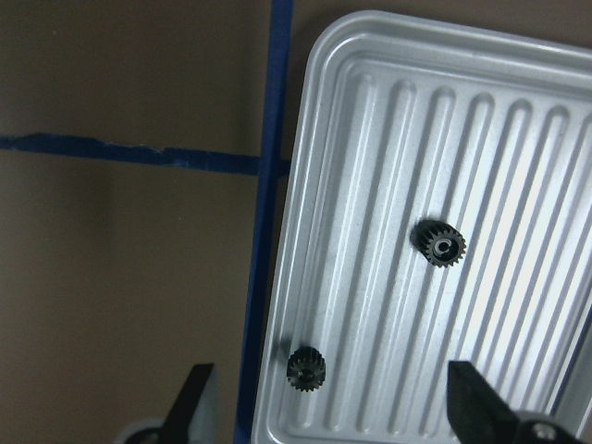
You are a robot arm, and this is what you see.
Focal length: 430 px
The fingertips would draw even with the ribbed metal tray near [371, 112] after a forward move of 6.4 centimeters.
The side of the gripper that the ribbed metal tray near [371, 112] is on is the right.
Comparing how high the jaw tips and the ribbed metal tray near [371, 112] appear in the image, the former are lower.
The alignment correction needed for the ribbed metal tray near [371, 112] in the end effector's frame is 2.4 centimeters to the right and 10.5 centimeters up.
